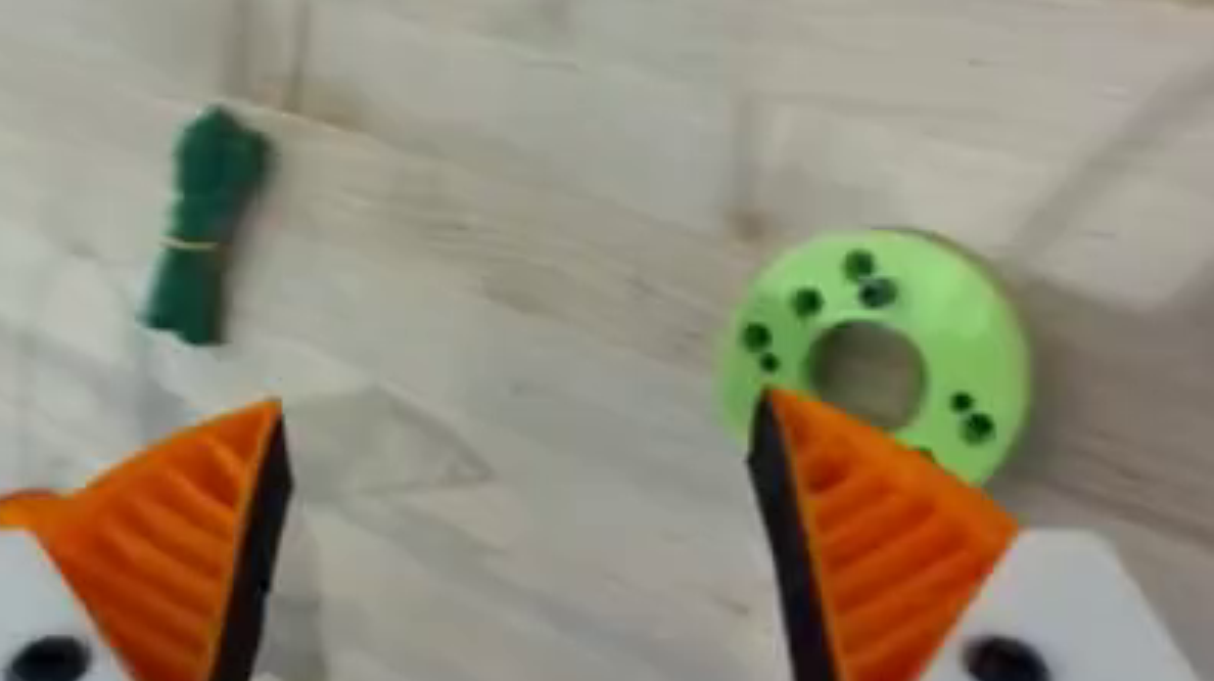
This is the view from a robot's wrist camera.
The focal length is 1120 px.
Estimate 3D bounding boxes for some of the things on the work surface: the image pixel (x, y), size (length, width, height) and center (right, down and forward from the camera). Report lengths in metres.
- green plastic ring: [973, 409]; [0.088, 0.067, 0.021]; [0.081, 0.000, 0.351] m
- green string bundle: [222, 164]; [0.098, 0.027, 0.025]; [-0.167, -0.048, 0.460] m

